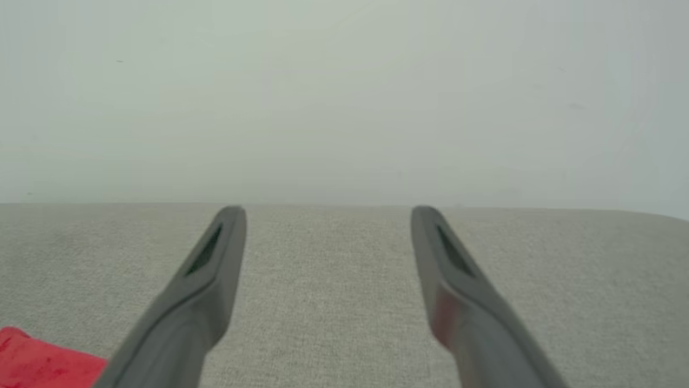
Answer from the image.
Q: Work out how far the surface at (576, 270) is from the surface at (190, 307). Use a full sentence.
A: Taking depth into account, the surface at (576, 270) and the surface at (190, 307) are 385 millimetres apart.
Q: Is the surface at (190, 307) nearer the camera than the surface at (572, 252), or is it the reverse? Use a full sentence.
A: Between the surface at (190, 307) and the surface at (572, 252), the one closer to the camera is the surface at (190, 307).
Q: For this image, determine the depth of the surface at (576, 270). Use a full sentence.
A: The estimated depth of the surface at (576, 270) from the camera is 380 millimetres.
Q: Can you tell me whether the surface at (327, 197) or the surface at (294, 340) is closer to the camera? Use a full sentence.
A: Looking at the surface at (327, 197) and the surface at (294, 340), the camera sits closer to the surface at (294, 340).
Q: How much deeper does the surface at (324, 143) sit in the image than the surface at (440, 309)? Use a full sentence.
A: Along the depth axis, the surface at (324, 143) lies beyond the surface at (440, 309) by 561 millimetres.
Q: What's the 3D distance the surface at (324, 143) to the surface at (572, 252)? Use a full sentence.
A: Between the surface at (324, 143) and the surface at (572, 252), the distance is 368 millimetres.
